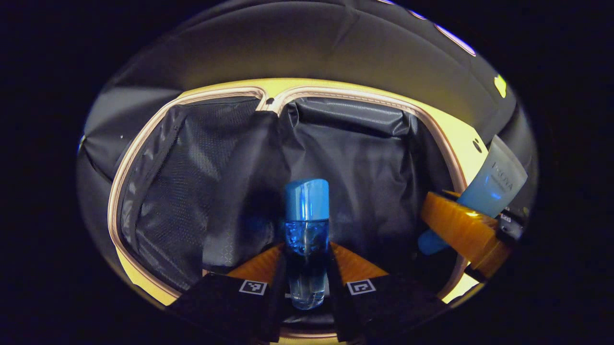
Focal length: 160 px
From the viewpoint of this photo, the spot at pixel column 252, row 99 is 197 millimeters away.
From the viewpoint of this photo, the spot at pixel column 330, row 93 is 186 millimeters away.
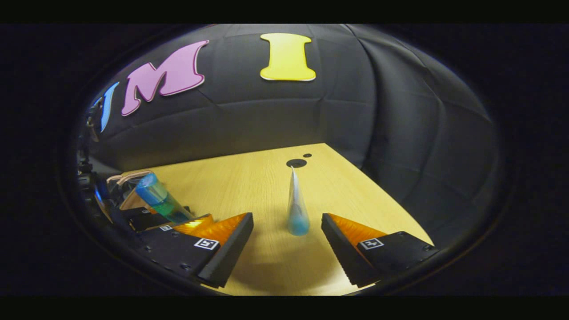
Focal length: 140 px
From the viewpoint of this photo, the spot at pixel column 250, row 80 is 275 millimeters away.
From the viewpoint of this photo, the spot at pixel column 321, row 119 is 413 millimeters away.
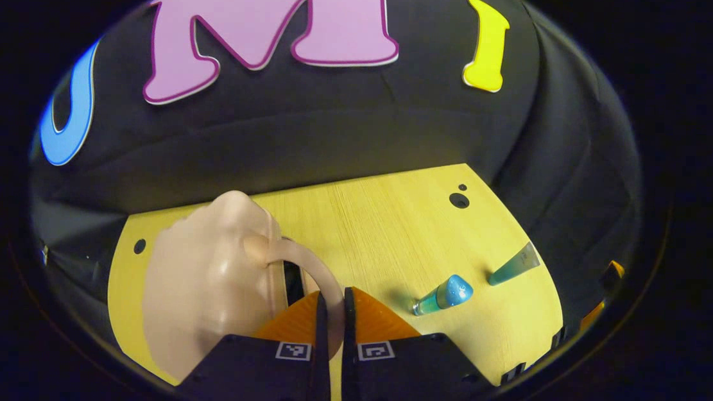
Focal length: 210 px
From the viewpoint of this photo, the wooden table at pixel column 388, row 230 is 430 millimeters away.
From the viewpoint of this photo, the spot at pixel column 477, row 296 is 311 millimeters away.
